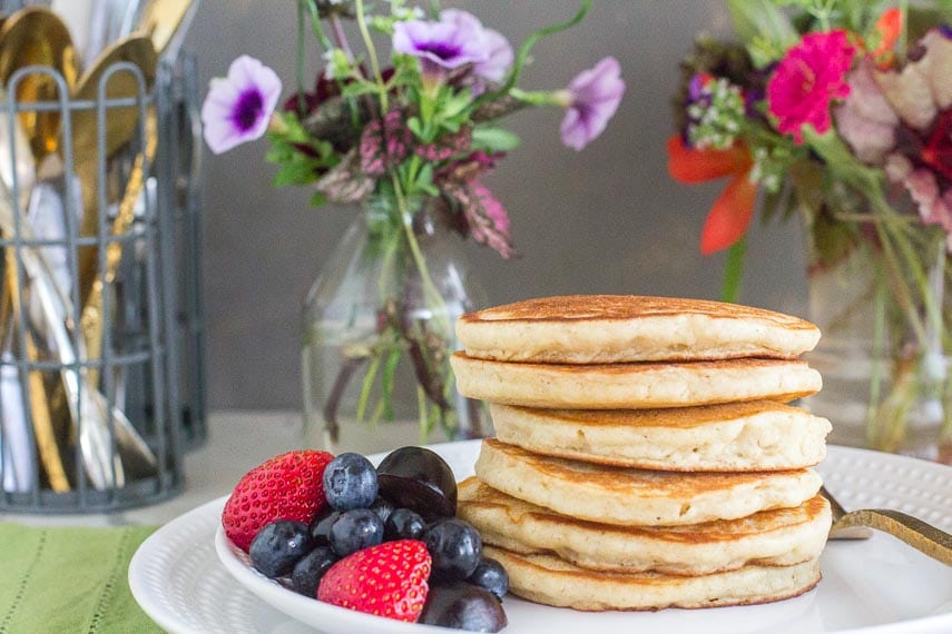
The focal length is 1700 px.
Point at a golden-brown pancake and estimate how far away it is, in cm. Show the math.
Position in the image: (634, 382)
Endpoints: (457, 382), (821, 382)
Span in the image = 821 - 457 = 364 px
Real span ≈ 10.1 cm
Depth = focal length * real span / span in the image = 1700 * 10.1 / 364 = 47.2 cm
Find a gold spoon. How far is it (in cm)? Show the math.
Position in the image: (113, 132)
Endpoints: (81, 301), (128, 39)
Span in the image = sqrt((128 - 81)^2 + (301 - 39)^2) = 266 px
Real span ≈ 10.0 cm
Depth = focal length * real span / span in the image = 1700 * 10.0 / 266 = 63.9 cm
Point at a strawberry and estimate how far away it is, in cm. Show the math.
Position in the image: (276, 495)
Endpoints: (225, 528), (333, 456)
Span in the image = sqrt((333 - 225)^2 + (528 - 456)^2) = 130 px
Real span ≈ 3.8 cm
Depth = focal length * real span / span in the image = 1700 * 3.8 / 130 = 49.7 cm
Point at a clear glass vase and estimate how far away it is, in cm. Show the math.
Position in the image: (389, 334)
Endpoints: (373, 449), (409, 200)
Span in the image = sqrt((409 - 373)^2 + (449 - 200)^2) = 252 px
Real span ≈ 9.6 cm
Depth = focal length * real span / span in the image = 1700 * 9.6 / 252 = 64.8 cm
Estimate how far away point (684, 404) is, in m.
0.466
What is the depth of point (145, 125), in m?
0.636
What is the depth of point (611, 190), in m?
0.777
